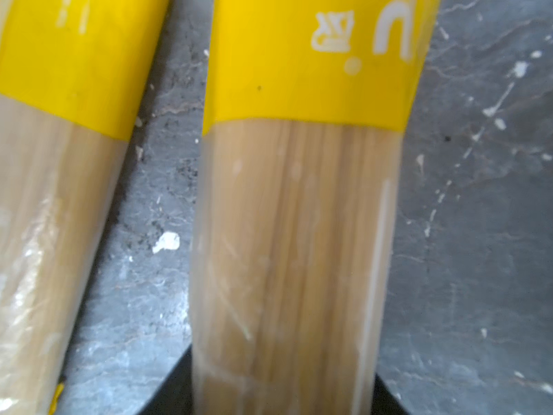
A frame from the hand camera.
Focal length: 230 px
Give the depth of the surface at (188, 87) relative to the camera.
9.8 centimeters

What's the camera depth reading for the surface at (3, 256)?
7.8 centimeters

Need depth of the surface at (6, 270) from the camera.
7.8 centimeters

What depth does the camera see the surface at (63, 175) at?
7.8 centimeters

If I'm looking through this camera, how far away is the surface at (116, 168)?
9.1 centimeters

So how far away from us is the surface at (116, 16) in this picture?
7.7 centimeters

Does the gap between the lens and the surface at (68, 168) exceed 17 centimeters?
no

